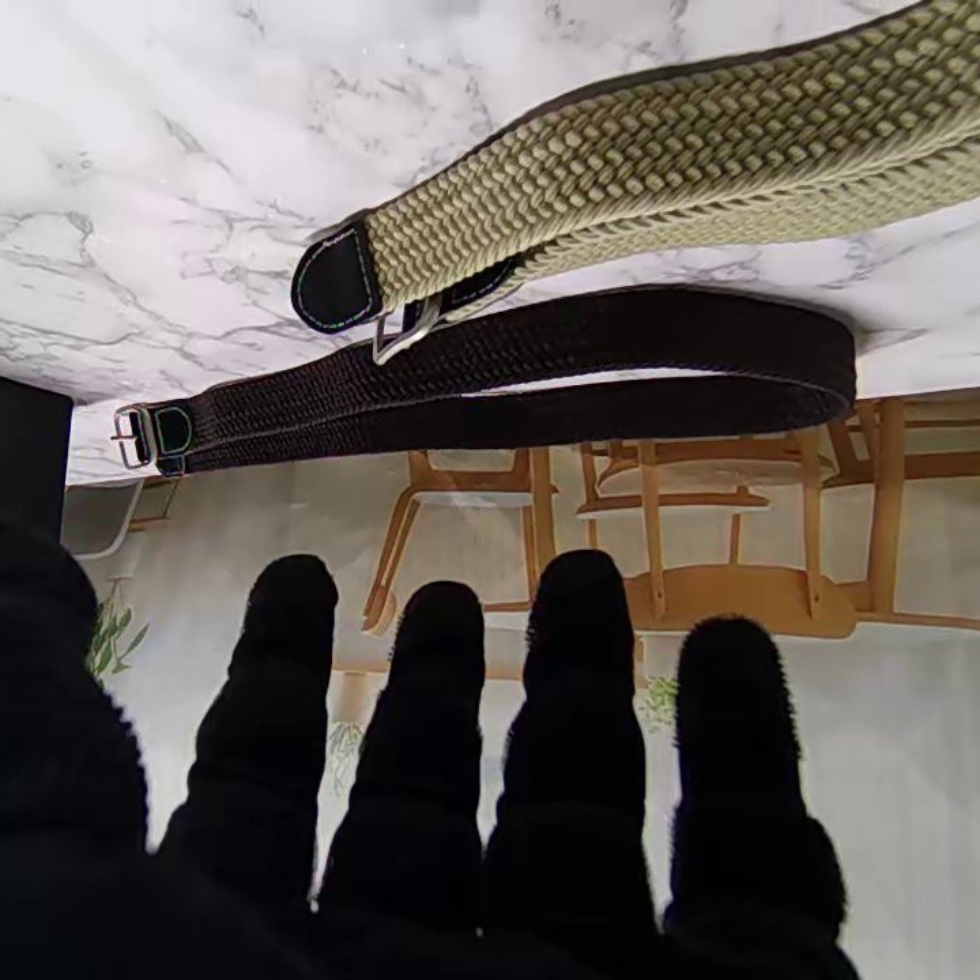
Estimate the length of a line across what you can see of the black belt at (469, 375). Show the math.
Real span ≈ 34.3 cm
Edges: (196, 395), (853, 349)
Span in pixels = sqrt((853 - 196)^2 + (395 - 349)^2) = 659 px
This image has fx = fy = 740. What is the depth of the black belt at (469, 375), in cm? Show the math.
Depth = focal length * real span / span in pixels = 740 * 34.3 / 659 = 38.5 cm
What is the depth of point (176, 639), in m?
0.85
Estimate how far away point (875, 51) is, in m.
0.16
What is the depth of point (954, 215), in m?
0.24
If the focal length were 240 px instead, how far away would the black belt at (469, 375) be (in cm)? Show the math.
Depth = focal length * real span / span in pixels = 240 * 34.3 / 659 = 12.5 cm
